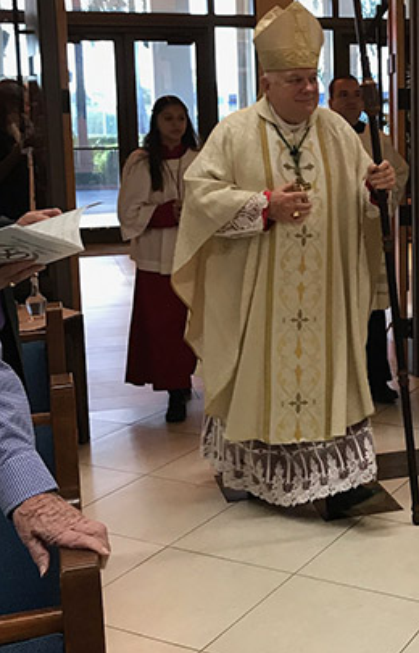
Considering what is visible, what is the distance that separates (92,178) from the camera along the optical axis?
11.1m

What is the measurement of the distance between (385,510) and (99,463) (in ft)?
4.21

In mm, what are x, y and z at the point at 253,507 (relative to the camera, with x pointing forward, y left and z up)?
(3477, -163, -657)

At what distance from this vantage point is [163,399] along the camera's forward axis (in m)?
5.04

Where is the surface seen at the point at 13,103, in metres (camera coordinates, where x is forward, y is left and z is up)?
(4.34, 0.91, 1.04)

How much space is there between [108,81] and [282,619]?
895cm

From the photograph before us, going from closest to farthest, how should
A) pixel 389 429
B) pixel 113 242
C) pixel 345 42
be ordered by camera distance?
1. pixel 389 429
2. pixel 345 42
3. pixel 113 242

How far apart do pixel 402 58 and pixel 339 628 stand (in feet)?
10.5

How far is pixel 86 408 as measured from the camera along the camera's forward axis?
433cm

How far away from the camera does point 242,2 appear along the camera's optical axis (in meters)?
9.35

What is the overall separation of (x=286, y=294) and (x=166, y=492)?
0.98 meters

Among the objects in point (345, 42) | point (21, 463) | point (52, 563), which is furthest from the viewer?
point (345, 42)

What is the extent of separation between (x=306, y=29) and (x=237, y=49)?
23.2 feet

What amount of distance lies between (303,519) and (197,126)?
7214 mm

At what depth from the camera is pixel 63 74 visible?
4311 mm

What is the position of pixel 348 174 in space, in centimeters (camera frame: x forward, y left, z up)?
(320, -48, 52)

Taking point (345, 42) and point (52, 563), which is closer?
point (52, 563)

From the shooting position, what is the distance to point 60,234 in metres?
1.83

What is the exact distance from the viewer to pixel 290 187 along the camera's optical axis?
3.06 m

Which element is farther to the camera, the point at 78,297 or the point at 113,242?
the point at 113,242

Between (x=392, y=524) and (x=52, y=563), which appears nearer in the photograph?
(x=52, y=563)

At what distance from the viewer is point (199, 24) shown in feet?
32.1

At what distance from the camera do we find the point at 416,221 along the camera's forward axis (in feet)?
16.0
